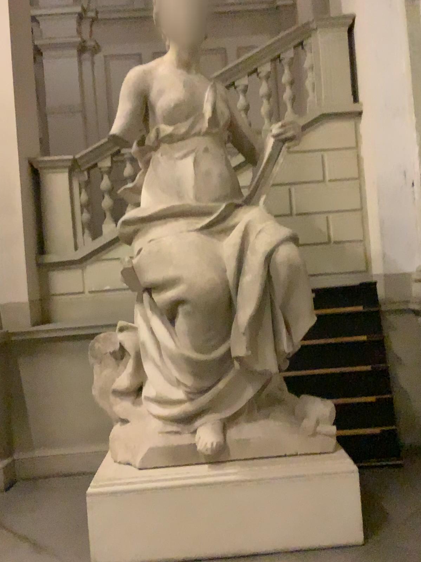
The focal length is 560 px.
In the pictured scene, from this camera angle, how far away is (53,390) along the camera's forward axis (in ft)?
16.5

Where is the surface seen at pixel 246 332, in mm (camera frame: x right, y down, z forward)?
(201, 288, 3172)

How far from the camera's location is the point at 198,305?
10.3 feet

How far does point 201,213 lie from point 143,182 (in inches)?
18.8

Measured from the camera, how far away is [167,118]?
3.65m

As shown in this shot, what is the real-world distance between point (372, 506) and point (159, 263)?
7.20 ft

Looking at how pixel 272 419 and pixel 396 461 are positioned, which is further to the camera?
pixel 396 461

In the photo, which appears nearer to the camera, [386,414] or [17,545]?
[17,545]

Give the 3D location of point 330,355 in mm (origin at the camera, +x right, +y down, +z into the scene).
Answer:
(1019, 636, 4782)

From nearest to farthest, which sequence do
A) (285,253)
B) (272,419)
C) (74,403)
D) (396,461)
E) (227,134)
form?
1. (285,253)
2. (272,419)
3. (227,134)
4. (396,461)
5. (74,403)

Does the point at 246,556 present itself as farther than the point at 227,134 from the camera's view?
No

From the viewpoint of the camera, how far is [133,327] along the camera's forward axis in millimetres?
3755

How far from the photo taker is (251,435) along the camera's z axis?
11.4 ft

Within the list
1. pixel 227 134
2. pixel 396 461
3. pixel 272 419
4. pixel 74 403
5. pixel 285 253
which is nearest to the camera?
pixel 285 253

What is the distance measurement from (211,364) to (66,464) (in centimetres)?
232

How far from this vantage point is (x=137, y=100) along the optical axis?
12.0 ft

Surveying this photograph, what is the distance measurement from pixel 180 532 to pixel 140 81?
2.81 metres

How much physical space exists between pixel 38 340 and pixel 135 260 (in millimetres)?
1994

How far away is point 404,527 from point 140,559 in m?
1.60

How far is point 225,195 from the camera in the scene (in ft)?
12.1

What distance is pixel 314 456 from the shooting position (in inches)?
136

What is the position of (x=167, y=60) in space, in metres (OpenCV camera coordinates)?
(-0.30, -1.50, 3.78)

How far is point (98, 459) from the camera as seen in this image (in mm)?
4940
